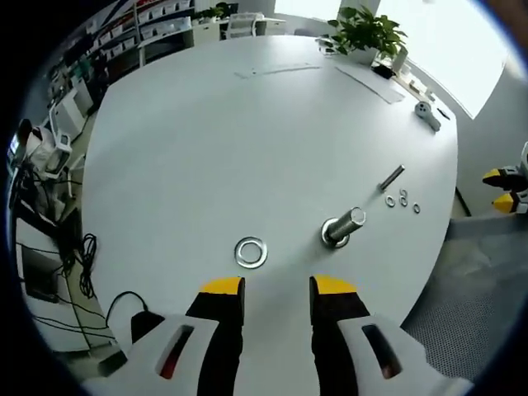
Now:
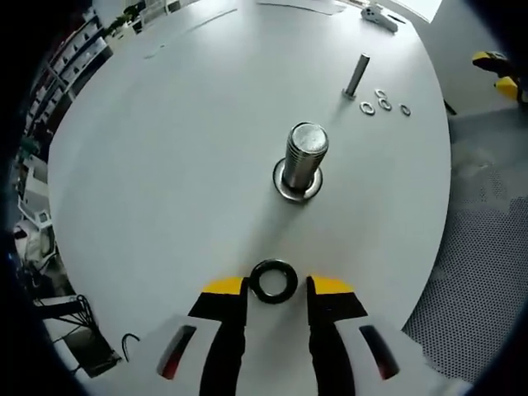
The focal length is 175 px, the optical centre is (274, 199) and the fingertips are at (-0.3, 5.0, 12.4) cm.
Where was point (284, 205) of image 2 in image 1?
[320, 245]
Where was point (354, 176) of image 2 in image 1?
[367, 244]
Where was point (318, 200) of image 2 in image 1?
[343, 251]
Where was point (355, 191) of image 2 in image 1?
[365, 253]
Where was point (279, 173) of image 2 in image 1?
[325, 226]
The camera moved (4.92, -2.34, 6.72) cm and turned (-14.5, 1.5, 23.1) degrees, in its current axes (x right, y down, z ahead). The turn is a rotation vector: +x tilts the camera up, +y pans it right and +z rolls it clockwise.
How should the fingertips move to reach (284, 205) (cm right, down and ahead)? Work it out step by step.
In image 1: (320, 245)
Lens distortion: too large to triangulate
Depth ≈ 13.6 cm
Right of the camera = (x − centre x) × depth ÷ focal length = (284 − 274) × 13.6 ÷ 175 = 0.8 cm
Down from the camera = (y − centre y) × depth ÷ focal length = (205 − 199) × 13.6 ÷ 175 = 0.5 cm
Offset = (right, down, depth) − fingertips = (0.8, 0.5, 13.6) − (-0.3, 5.0, 12.4) = (1.1, -4.5, 1.2) cm
If I closed now, would that point be between the fingertips? no
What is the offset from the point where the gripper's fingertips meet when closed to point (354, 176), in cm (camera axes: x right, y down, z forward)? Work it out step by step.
In image 1: (367, 244)
Lens distortion: too large to triangulate
Depth ≈ 14.1 cm
Right of the camera ≈ 7.0 cm
Down from the camera ≈ -2.0 cm
Offset = (right, down, depth) − fingertips = (7.0, -2.0, 14.1) − (-0.3, 5.0, 12.4) = (7.3, -7.0, 1.7) cm
If I closed now, would that point be between the fingertips? no
